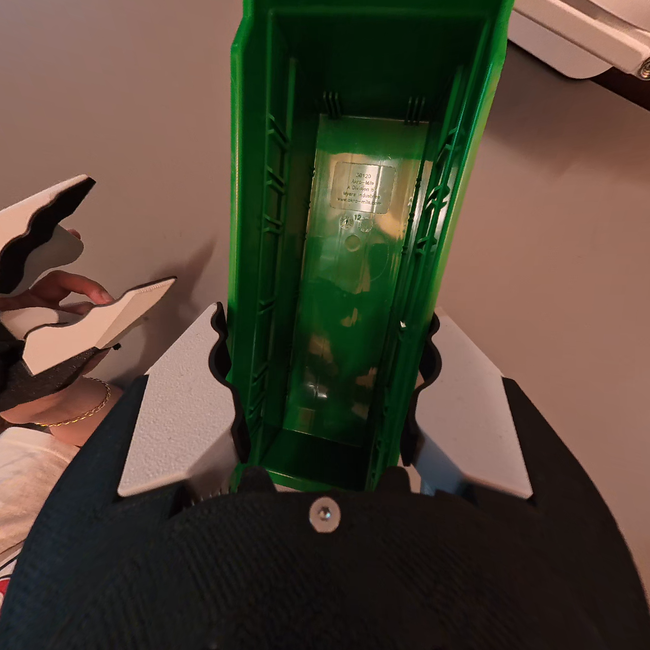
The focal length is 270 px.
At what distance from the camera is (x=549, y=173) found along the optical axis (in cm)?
24.8

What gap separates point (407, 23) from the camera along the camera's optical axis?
119 millimetres

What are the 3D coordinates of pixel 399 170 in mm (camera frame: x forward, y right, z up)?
(185, 51, 105)

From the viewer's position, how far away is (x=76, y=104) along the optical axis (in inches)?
12.28

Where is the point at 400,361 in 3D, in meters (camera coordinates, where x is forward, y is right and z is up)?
(0.146, 0.040, -0.019)

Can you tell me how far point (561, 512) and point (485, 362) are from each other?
0.148 feet

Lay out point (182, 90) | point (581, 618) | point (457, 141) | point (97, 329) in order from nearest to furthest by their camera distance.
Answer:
point (581, 618) → point (457, 141) → point (97, 329) → point (182, 90)

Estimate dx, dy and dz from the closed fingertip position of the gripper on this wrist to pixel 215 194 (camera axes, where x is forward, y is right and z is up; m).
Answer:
(0.159, -0.125, 0.135)

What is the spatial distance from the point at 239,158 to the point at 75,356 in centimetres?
16.2

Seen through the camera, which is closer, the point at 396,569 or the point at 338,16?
the point at 396,569

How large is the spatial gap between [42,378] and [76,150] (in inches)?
12.33

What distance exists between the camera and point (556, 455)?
0.06 m

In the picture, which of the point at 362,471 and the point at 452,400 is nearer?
the point at 452,400

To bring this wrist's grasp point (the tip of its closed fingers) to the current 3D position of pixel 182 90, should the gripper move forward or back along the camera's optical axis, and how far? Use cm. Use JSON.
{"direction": "forward", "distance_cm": 13.5}

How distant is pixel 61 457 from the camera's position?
385mm

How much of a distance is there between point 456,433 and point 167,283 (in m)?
0.19

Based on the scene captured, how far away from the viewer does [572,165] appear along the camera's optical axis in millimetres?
243

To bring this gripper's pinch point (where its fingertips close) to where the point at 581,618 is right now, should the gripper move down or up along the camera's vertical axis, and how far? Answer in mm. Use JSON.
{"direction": "down", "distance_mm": 58}

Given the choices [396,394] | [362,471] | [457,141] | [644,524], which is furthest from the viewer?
[644,524]

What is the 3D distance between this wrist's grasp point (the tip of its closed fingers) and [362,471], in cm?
14.7

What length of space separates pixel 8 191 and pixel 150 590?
550 mm

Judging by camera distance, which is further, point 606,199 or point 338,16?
point 606,199

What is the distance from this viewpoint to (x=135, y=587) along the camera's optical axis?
0.04 meters

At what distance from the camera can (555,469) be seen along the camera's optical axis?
61mm

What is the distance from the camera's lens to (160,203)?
32.7cm

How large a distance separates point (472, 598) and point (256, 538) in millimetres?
35

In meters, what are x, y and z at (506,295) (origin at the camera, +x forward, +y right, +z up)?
(0.283, 0.189, 0.030)
